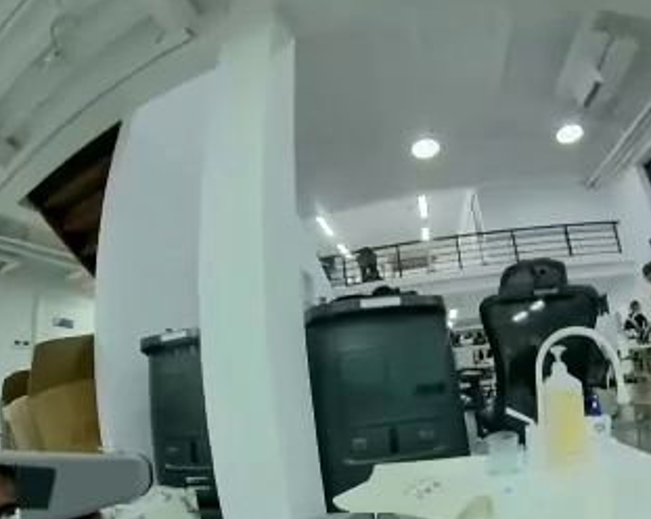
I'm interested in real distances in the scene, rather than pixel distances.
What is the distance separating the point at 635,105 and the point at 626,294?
3526 mm

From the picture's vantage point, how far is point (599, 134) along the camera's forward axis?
4661 mm

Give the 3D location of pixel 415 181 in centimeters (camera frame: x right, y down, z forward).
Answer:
(175.4, -163.1, 638.8)

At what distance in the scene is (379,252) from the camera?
21.629 feet

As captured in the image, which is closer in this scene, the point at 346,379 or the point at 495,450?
the point at 495,450

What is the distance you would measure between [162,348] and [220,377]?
62.2 centimetres

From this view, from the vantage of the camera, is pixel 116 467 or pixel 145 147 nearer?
pixel 116 467

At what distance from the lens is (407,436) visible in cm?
87.8

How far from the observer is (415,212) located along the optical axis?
6524 mm

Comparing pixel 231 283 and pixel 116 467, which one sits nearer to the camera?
pixel 116 467

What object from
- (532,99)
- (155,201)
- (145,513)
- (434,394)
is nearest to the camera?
(145,513)

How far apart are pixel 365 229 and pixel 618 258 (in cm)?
524.3

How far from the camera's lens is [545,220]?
559.8cm

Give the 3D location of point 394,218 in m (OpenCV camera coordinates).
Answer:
(1.402, -0.877, 6.633)

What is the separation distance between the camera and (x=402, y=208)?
21.728 feet

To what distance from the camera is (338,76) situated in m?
4.58

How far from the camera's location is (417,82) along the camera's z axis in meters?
4.55

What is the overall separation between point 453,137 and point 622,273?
4252mm

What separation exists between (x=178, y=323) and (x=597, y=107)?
21.522 ft

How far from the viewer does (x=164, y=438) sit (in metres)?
1.12

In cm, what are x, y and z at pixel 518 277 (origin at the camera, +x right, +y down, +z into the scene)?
(79.8, 3.8, 119.0)

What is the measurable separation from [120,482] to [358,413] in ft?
2.97

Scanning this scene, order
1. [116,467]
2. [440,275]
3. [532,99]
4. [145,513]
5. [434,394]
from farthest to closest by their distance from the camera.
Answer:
[440,275] > [532,99] > [434,394] > [145,513] > [116,467]
